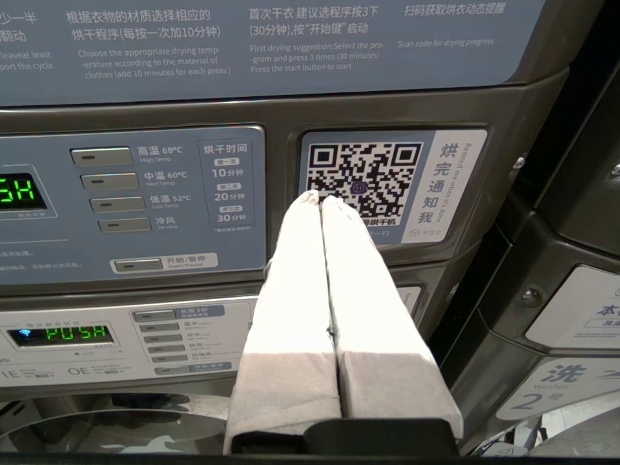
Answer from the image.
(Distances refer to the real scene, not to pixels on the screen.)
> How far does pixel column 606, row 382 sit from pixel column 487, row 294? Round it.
Around 17 centimeters, point to point.
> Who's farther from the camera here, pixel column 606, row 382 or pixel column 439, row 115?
Pixel column 606, row 382 is farther.
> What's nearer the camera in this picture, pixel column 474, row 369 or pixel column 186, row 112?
Looks like pixel column 186, row 112.
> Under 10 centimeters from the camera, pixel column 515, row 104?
nope
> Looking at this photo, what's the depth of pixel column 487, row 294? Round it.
Close to 42 centimeters.
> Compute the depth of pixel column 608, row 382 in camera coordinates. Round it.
About 45 centimeters.
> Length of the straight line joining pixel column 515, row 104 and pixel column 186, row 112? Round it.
That's roughly 16 centimeters.
